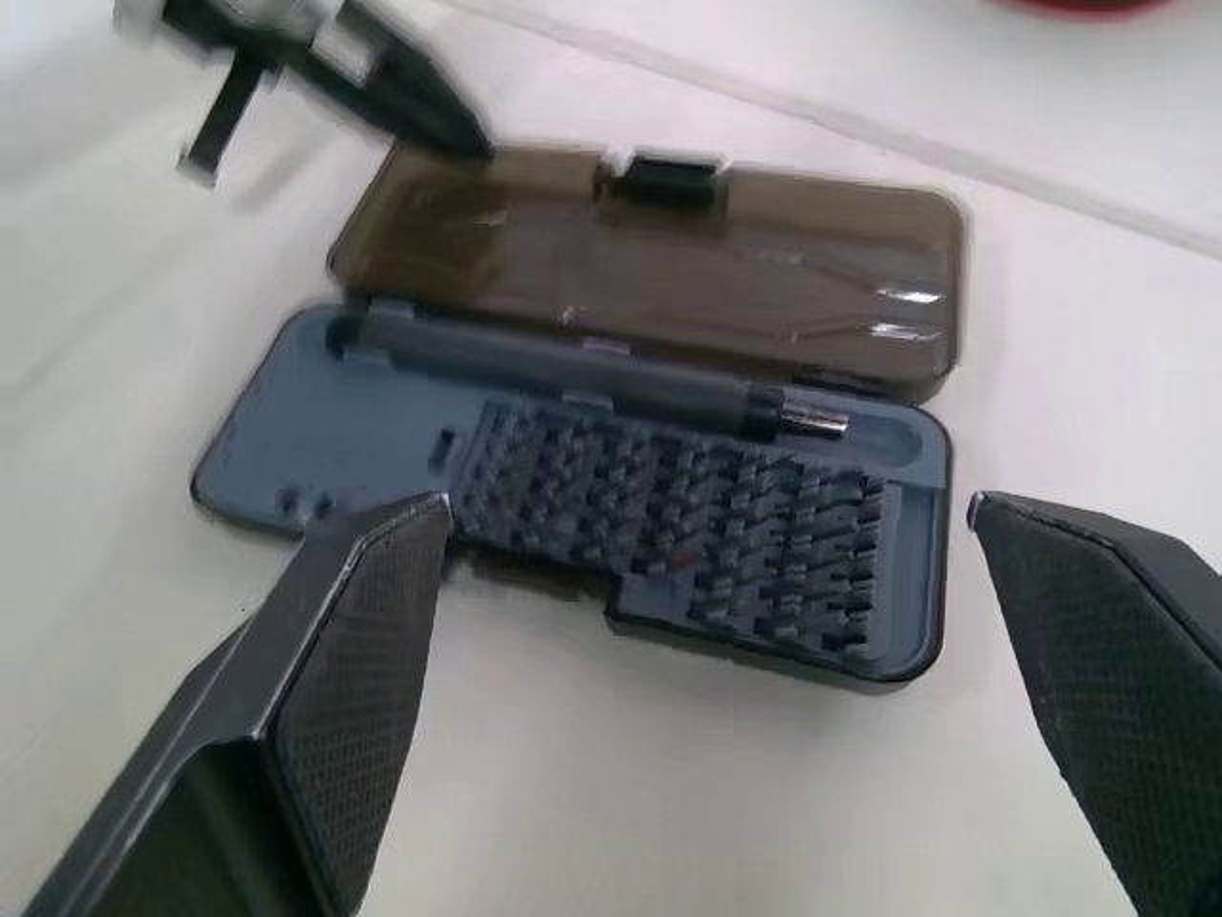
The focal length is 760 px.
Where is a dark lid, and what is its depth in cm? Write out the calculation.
Location: (783, 276)
Opposite edges: (362, 201), (959, 302)
Apparent size = √((959 − 362)² + (302 − 201)²) = 605 px
Real size ≈ 20.5 cm
Depth = focal length × real size ÷ apparent size = 760 × 20.5 ÷ 605 = 25.8 cm
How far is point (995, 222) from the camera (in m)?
0.25
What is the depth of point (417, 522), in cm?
8.7
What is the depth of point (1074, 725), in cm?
7.8
